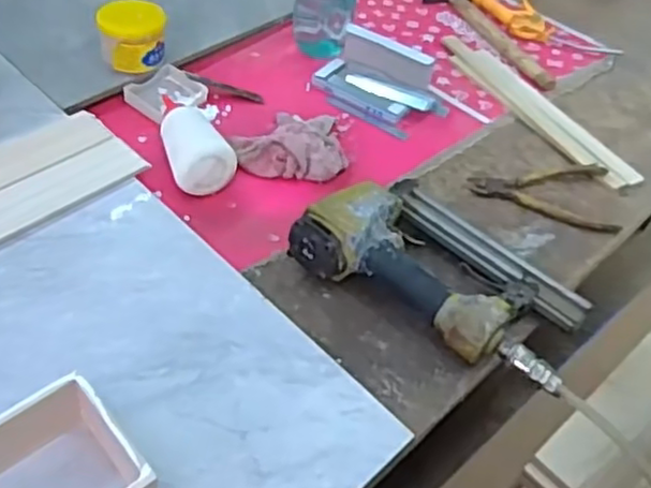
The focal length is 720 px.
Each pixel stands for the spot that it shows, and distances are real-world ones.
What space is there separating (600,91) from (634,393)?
382mm

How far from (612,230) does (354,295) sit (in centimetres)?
28.6

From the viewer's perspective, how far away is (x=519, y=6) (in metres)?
1.055

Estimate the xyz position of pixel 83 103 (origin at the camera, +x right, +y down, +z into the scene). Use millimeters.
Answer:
(-279, -162, 792)

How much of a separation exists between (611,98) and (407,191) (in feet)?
1.253

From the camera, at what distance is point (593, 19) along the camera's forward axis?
1086mm

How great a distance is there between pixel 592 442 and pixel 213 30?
0.641m

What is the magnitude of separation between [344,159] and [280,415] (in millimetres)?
312

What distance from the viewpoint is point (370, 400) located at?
583 mm

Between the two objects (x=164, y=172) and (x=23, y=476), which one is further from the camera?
(x=164, y=172)

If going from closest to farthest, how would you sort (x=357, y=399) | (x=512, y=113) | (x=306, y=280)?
(x=357, y=399) < (x=306, y=280) < (x=512, y=113)

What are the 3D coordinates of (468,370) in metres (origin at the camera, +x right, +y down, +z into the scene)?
(0.117, 0.104, 0.621)

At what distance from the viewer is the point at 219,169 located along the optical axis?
71.7 cm

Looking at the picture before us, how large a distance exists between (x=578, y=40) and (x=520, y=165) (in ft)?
1.015

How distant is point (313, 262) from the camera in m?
0.648

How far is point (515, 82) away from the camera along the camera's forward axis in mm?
933

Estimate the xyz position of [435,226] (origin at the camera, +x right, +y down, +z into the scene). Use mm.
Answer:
(104, -18, 701)

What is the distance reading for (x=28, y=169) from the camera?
0.687 meters

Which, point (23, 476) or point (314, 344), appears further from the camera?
point (314, 344)

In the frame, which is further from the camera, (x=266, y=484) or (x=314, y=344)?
(x=314, y=344)

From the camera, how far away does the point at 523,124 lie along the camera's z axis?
87.3cm

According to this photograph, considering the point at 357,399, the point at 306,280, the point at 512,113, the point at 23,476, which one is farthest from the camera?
the point at 512,113

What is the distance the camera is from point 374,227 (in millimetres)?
657
